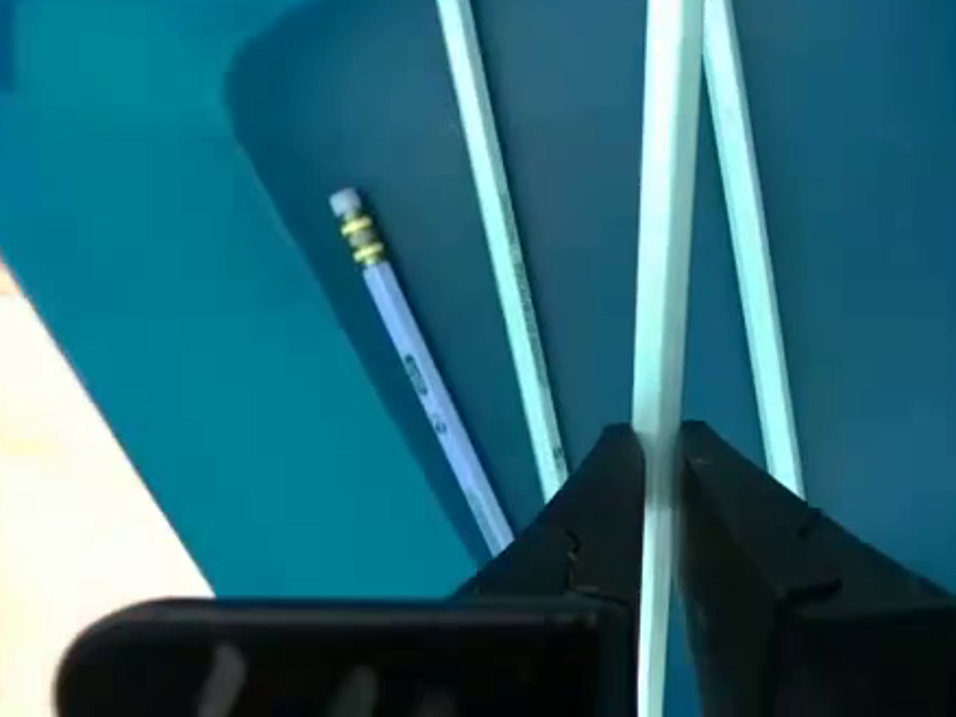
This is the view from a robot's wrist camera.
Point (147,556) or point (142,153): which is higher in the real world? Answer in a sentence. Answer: Point (142,153) is higher.
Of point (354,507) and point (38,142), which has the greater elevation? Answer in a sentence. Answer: Point (38,142) is higher.
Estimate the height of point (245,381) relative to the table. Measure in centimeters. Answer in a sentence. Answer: It's 4 centimetres up.
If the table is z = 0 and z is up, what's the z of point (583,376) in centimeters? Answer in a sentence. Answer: It's 0 centimetres up.
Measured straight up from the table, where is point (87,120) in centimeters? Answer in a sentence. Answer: Its height is 4 centimetres.
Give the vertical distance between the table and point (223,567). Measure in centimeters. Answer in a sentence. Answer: It's 6 centimetres up.
